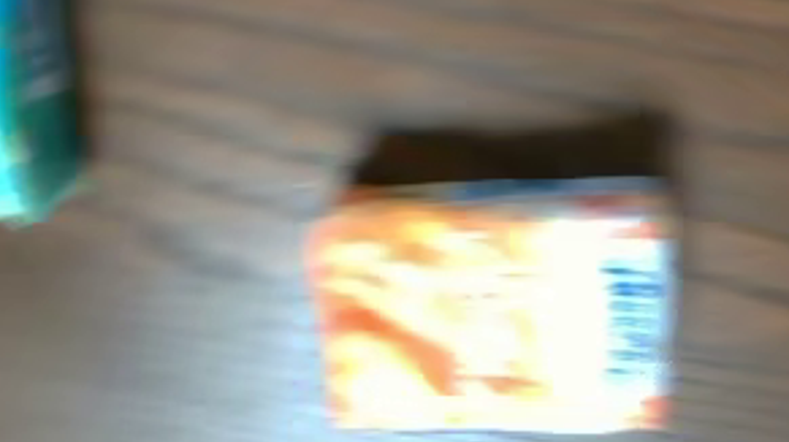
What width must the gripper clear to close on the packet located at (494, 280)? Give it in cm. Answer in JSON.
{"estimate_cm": 5.4}
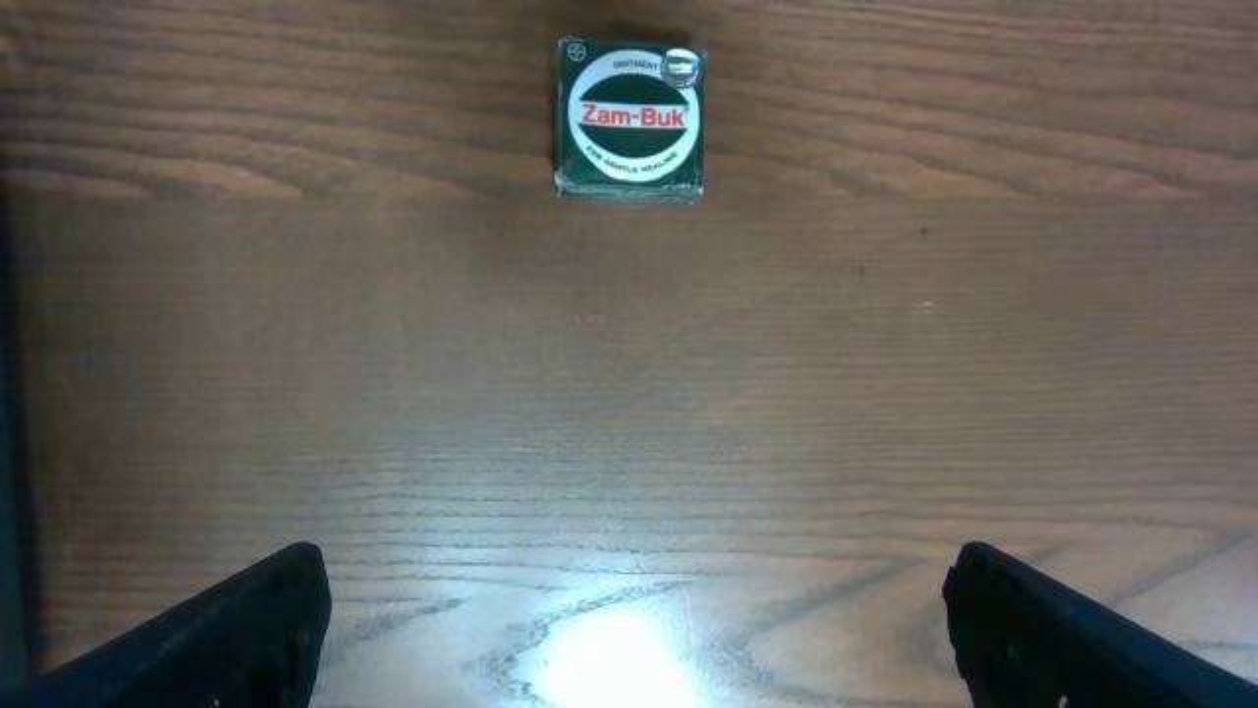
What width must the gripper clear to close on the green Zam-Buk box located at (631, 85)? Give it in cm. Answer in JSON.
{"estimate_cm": 6.1}
